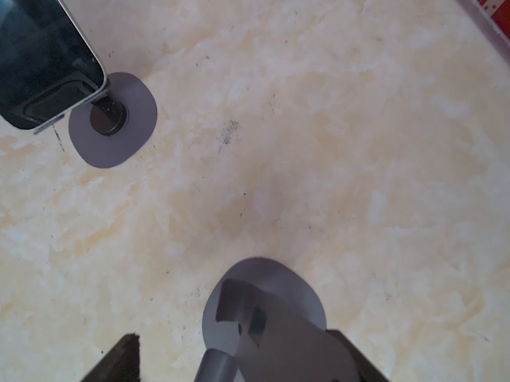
1. Tell me how to nudge the arm so it's aiming right at the grey stand near x=111, y=126. Roughly is fine. Don't use digits.
Four inches left and two inches up.
2. For the fingers to point straight at the phone near x=8, y=37, how much horizontal and vertical travel is needed? Roughly is fine. Don't use digits.
Five inches left and four inches up.
3. Along the approach axis only, how far from the fingertips to the grey stand near x=111, y=126? Roughly is fine. Don't use digits.
Seven inches.
4. Robot self-check: advance 9 inches in gripper direction; still short of the phone near x=8, y=37?
Nope.
